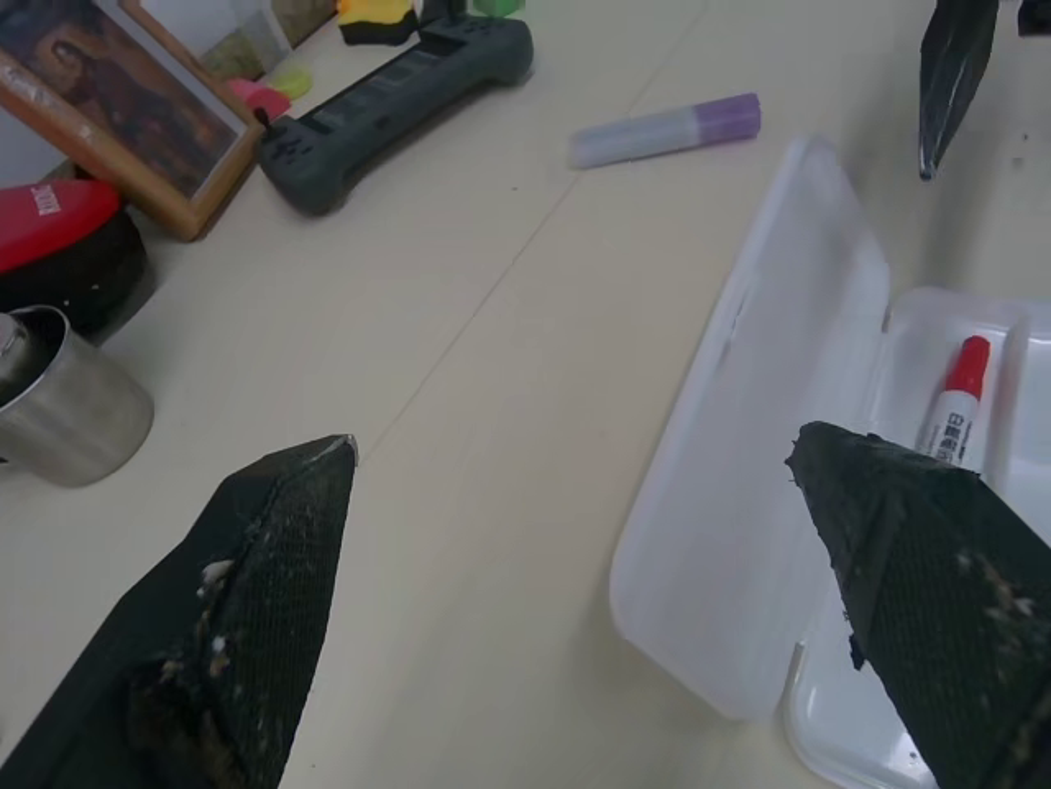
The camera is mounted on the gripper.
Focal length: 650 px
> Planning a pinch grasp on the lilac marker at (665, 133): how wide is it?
2.6 cm.
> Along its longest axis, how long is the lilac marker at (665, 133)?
11.1 cm.
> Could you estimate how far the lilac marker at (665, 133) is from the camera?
37.9 cm.
